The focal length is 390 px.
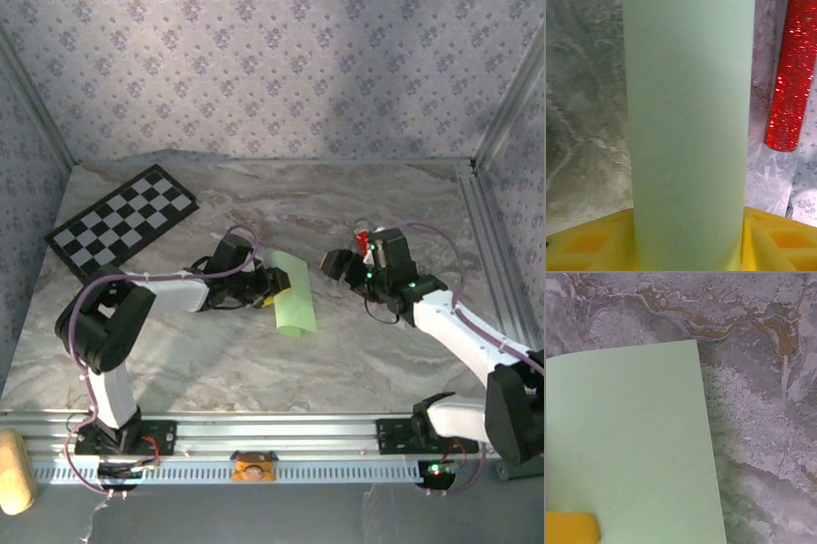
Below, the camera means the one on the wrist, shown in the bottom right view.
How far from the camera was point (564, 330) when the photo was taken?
32.2 centimetres

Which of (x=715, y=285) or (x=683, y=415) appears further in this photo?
(x=715, y=285)

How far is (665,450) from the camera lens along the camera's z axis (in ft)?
0.67

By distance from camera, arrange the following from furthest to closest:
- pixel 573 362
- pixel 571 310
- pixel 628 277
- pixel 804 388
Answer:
pixel 571 310 → pixel 628 277 → pixel 573 362 → pixel 804 388

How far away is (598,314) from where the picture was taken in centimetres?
29.6

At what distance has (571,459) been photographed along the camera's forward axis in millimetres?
212

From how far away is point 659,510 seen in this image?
20.0 cm

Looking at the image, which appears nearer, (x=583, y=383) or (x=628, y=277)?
(x=583, y=383)

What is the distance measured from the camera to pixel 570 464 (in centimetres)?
21.1

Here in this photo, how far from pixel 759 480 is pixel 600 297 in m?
0.18

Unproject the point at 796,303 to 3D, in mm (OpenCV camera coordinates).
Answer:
(59, -54, 201)

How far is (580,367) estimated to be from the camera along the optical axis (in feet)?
0.72

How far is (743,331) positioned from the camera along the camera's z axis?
0.22m

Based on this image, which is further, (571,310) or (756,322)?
(571,310)

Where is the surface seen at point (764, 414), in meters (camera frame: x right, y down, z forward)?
(0.044, 0.003, 0.210)

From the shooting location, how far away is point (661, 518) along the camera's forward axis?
19.9cm

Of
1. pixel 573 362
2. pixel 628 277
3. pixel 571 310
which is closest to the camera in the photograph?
pixel 573 362

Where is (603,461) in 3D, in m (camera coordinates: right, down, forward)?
(-0.041, 0.028, 0.206)

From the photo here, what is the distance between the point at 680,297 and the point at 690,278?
0.043ft

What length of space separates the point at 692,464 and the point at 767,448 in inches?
1.58

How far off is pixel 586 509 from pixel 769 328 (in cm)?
13.5

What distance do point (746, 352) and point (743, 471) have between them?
0.07m

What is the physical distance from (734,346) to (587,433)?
9.4cm
